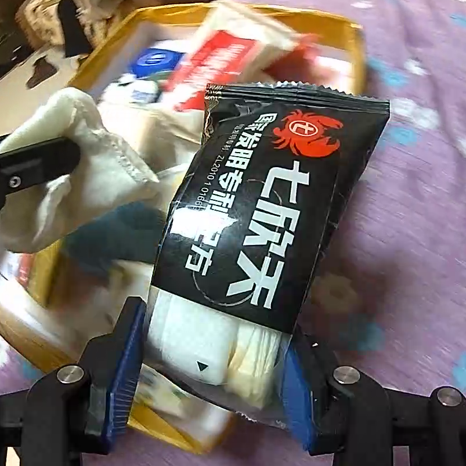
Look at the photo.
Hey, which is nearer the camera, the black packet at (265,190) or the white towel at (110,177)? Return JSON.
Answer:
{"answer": "black packet"}
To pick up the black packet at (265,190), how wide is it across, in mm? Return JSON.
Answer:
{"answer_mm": 52}
